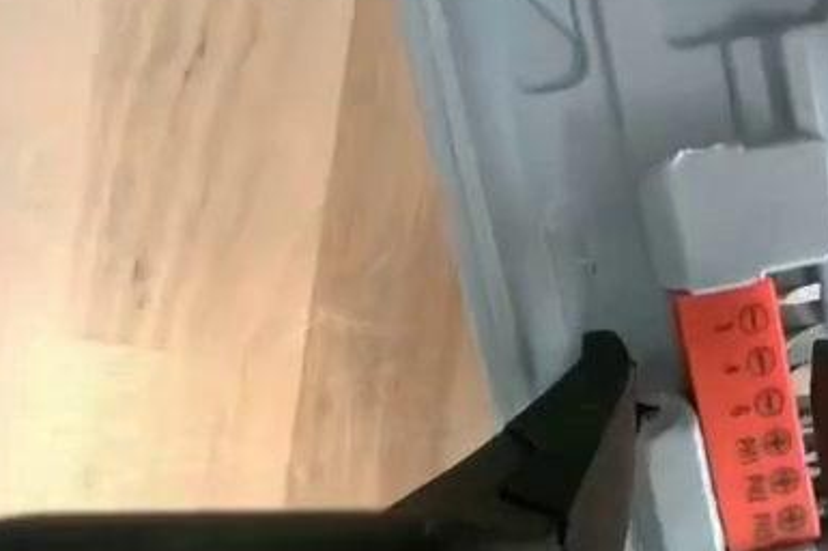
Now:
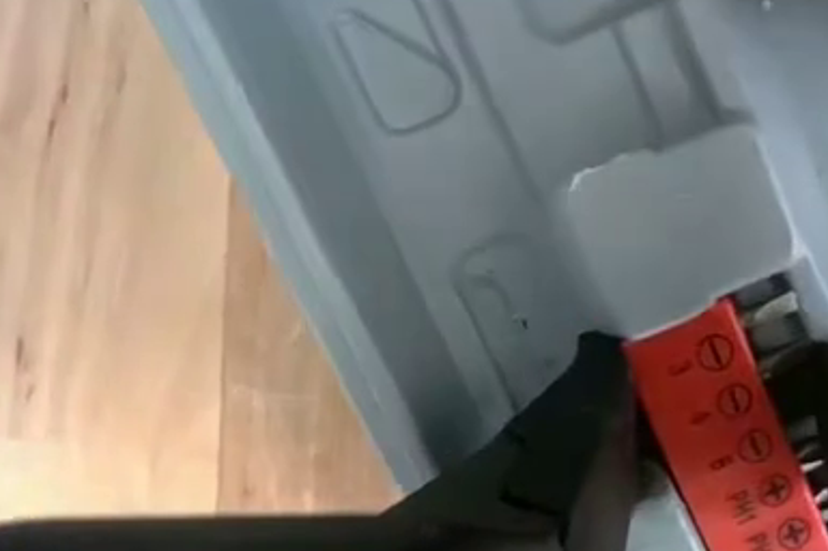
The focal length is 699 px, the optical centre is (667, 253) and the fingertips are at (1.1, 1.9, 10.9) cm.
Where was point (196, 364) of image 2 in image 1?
[290, 287]
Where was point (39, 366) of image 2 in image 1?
[153, 282]
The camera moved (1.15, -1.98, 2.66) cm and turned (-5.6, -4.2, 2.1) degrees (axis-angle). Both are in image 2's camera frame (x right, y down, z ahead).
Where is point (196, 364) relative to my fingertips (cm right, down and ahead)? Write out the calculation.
Same point in image 1: (290, 287)
Lens distortion: small
Corrected for the turn = (290, 287) rotated by (5.6, 4.2, -2.1) degrees = (354, 231)
Disparity in x = 354 - 196 = 158 px
Pixels from centre = 354 - 667 = -313 px
Depth = (focal length * move right - pixels from centre * move ahead) / disparity = (699 * 1.15 - (-313) * 2.66) / 158 = (803.85 - (-832.58)) / 158 = 1636.43 / 158 = 10.4 cm
Right of the camera = (x - centre x) * depth / focal length = (196 - 667) * 10.4 / 699 = -7.0 cm
Down from the camera = (y - centre y) * depth / focal length = (364 - 253) * 10.4 / 699 = 1.7 cm
From the fingertips = (right, down, depth) - fingertips = (-7.0, 1.7, 10.4) - (1.1, 1.9, 10.9) = (-8.1, -0.2, -0.5) cm
Between the fingers? no
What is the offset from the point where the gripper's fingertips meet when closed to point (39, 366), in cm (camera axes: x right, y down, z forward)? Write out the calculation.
Same point in image 1: (153, 282)
Lens distortion: small
Corrected for the turn = (153, 282) rotated by (5.6, 4.2, -2.1) degrees = (228, 231)
Disparity in x = 228 - 39 = 189 px
Pixels from centre = 228 - 667 = -439 px
Depth = (focal length * move right - pixels from centre * move ahead) / disparity = (699 * 1.15 - (-439) * 2.66) / 189 = (803.85 - (-1167.74)) / 189 = 1971.59 / 189 = 10.4 cm
Right of the camera: about -9.5 cm
Down from the camera: about 1.7 cm
From the fingertips = (right, down, depth) - fingertips = (-9.5, 1.7, 10.4) - (1.1, 1.9, 10.9) = (-10.6, -0.2, -0.5) cm
Between the fingers? no
